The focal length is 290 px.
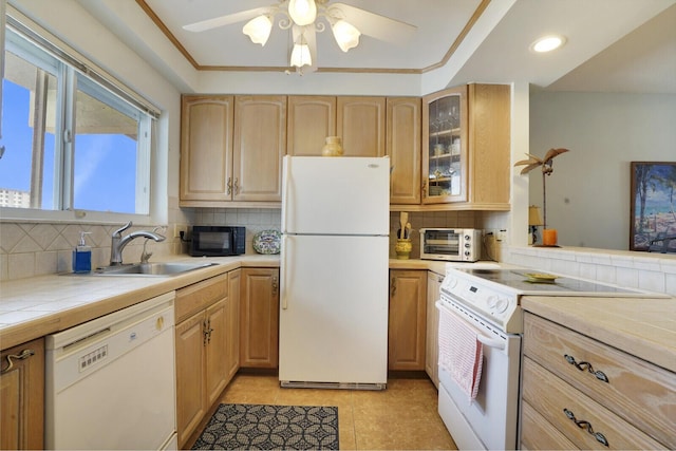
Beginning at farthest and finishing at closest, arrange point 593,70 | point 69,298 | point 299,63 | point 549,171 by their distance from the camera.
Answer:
point 593,70, point 549,171, point 299,63, point 69,298

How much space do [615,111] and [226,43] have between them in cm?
341

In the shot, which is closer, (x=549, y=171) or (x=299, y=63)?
(x=299, y=63)

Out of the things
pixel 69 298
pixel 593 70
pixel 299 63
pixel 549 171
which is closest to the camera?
pixel 69 298

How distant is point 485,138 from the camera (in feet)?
7.13

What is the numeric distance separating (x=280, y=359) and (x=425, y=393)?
1019 mm

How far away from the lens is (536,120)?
265 cm

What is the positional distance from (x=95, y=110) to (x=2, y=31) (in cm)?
94

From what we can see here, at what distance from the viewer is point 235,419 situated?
1.68 m

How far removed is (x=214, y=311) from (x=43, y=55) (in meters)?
1.53

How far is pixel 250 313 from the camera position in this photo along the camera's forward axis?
2141 millimetres

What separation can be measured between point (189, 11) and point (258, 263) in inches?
65.2

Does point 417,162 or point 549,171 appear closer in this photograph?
point 549,171

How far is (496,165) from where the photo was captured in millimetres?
2172

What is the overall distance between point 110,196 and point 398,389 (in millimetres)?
2307

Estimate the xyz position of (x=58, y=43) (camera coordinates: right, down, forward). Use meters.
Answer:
(-1.33, -0.87, 1.40)

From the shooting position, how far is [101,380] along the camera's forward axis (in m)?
0.86

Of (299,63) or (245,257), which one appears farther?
(245,257)

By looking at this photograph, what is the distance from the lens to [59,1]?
4.47 ft

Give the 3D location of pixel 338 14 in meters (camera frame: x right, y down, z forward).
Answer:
(0.00, -0.97, 1.34)

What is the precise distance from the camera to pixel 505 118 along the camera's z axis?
218cm

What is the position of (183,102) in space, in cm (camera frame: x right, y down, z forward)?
(-131, -104, 248)

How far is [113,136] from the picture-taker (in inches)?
76.3
